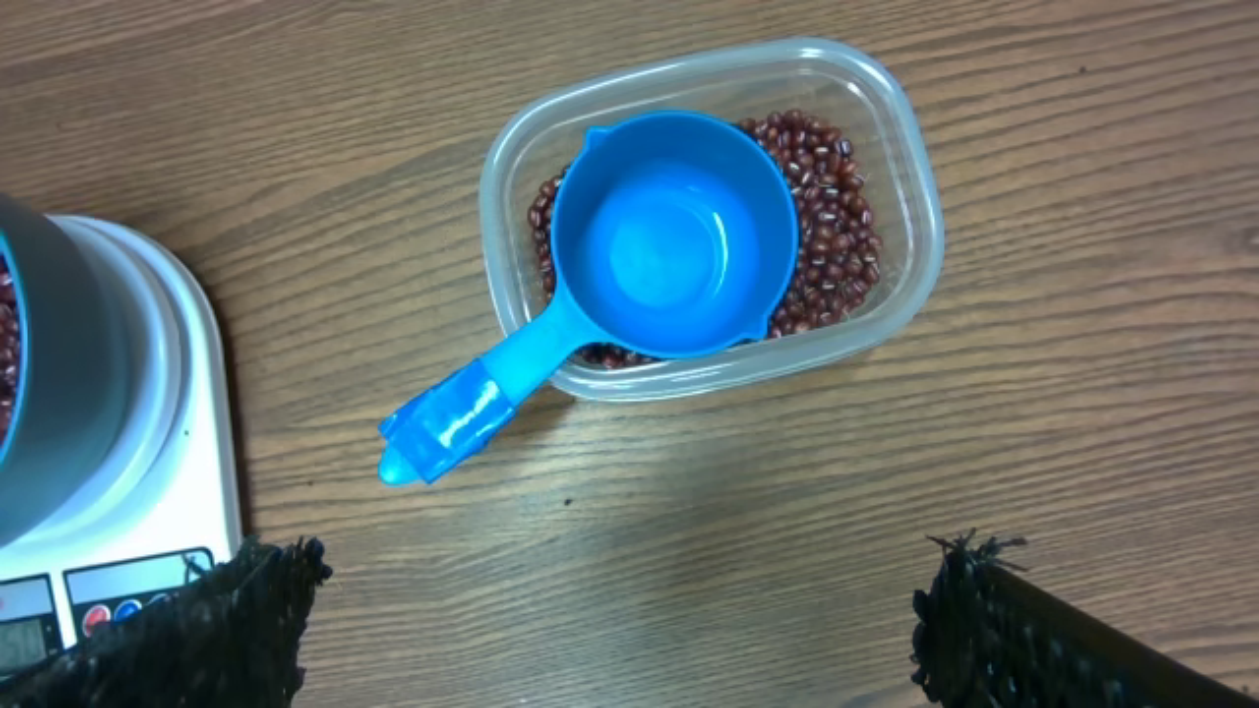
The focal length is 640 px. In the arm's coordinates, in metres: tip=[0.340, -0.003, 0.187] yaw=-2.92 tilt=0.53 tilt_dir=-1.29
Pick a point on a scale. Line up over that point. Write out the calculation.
Scale: at (146, 524)
Going straight down, the gripper lands at: (640, 472)
Error right in the image ≈ -0.217 m
Error up in the image ≈ -0.024 m
Image right, in the arm's axes = (cos(yaw), sin(yaw)) = (cos(-2.92), sin(-2.92)) = (-0.976, -0.220)
Image up, in the arm's axes = (-sin(yaw), cos(yaw)) = (0.220, -0.976)
Move = error right · image right + error up · image up = -0.217 · (-0.976, -0.220) + (-0.024) · (0.220, -0.976) = (0.207, 0.071) m
New position = tip + move = (0.340, -0.003) + (0.207, 0.071) = (0.547, 0.068) m
Length of the move = √(0.207² + 0.071²) = 0.219 m
Lined up before the move (within 0.02 m)? 0.219 ≥ 0.02, so no
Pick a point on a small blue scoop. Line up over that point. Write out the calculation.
Small blue scoop: at (675, 236)
Going straight down, the gripper lands at: (640, 472)
Error right in the image ≈ 0.015 m
Error up in the image ≈ 0.099 m
Image right, in the arm's axes = (cos(yaw), sin(yaw)) = (cos(-2.92), sin(-2.92)) = (-0.976, -0.220)
Image up, in the arm's axes = (-sin(yaw), cos(yaw)) = (0.220, -0.976)
Move = error right · image right + error up · image up = 0.015 · (-0.976, -0.220) + 0.099 · (0.220, -0.976) = (0.007, -0.100) m
New position = tip + move = (0.340, -0.003) + (0.007, -0.100) = (0.347, -0.103) m
Length of the move = √(0.007² + (-0.100)²) = 0.100 m
Lined up before the move (within 0.02 m)? 0.100 ≥ 0.02, so no
